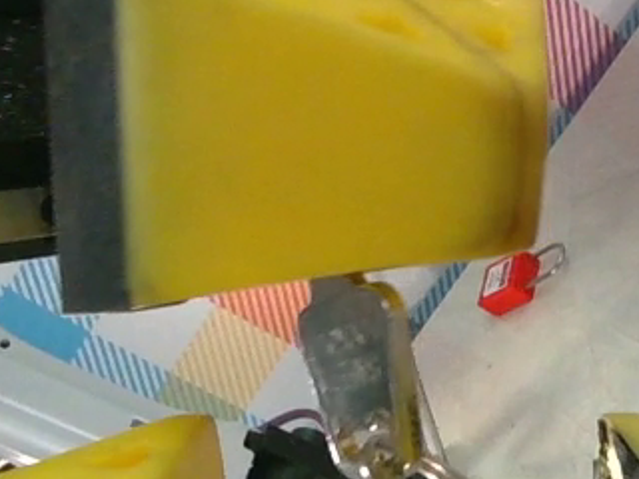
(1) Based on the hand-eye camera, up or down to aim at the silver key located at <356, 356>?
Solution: up
